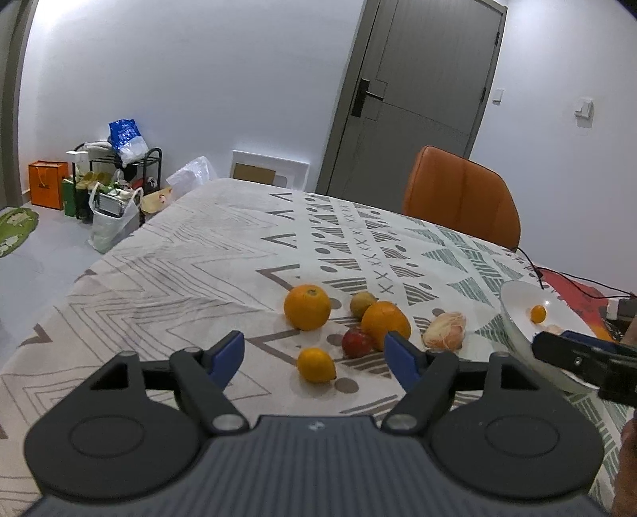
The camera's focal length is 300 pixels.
Work out which of the red fruit at <357, 344> and the rack is closer to the camera.
Answer: The red fruit
Depth reading at the yellow-green fruit at <362, 304>? No need to be exact.
Answer: 26 centimetres
The red fruit at <357, 344> — how wide is it in reality? No need to be exact.
Answer: 2 centimetres
